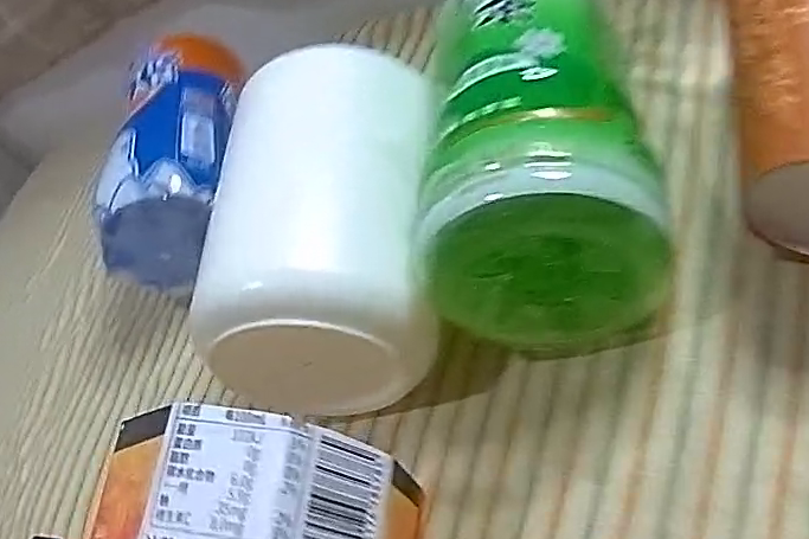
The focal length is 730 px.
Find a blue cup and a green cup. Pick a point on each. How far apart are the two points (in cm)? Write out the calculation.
Blue cup: pixel (166, 148), depth ≈ 28.0 cm
Green cup: pixel (534, 172), depth ≈ 15.6 cm
Offset in the image plane ≈ 12.7 cm
Depth offset = 28.0 - 15.6 = 12.4 cm
Straight-line distance = √(offset in the image plane² + depth offset²) = √(12.7² + 12.4²) = 17.7 cm
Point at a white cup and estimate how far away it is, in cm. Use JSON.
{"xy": [315, 219], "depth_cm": 18.9}
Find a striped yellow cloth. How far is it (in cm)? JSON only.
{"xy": [789, 513], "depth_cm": 14.7}
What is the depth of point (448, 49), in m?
0.21
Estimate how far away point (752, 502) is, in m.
0.15
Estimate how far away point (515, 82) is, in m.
0.17
